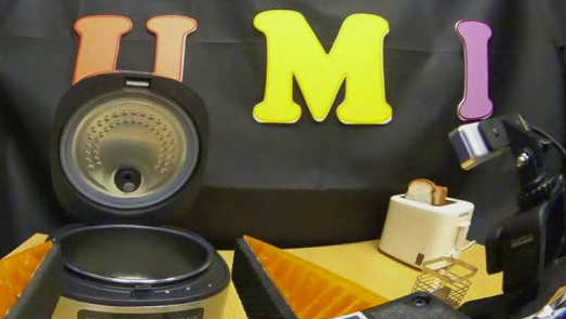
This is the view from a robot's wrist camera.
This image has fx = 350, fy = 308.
between the rice cooker at (135, 292) and the spot at (232, 174) which is further from camera
Answer in JSON. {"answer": "spot at (232, 174)"}
I want to know how far the spot at (388, 280) is from the camera. In cm, please. Answer in JSON. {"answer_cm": 61.2}
Could you check which is nearer to the camera, the spot at (46, 160) or the spot at (103, 301)? Answer in JSON. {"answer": "spot at (103, 301)"}
Compute the depth of the spot at (439, 151) in camera coordinates. In cm, please. Answer in JSON. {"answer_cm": 81.4}
How far does the camera sit from the spot at (353, 169) (cm)? Answer in JSON. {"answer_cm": 79.0}
Please tell me the depth of the spot at (345, 93) as seen from the camera. In cm, please. Answer in JSON. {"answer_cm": 76.1}
What distance separates the rice cooker at (135, 292) from the spot at (103, 301) (cm)? Answer in JSON. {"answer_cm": 3.3}
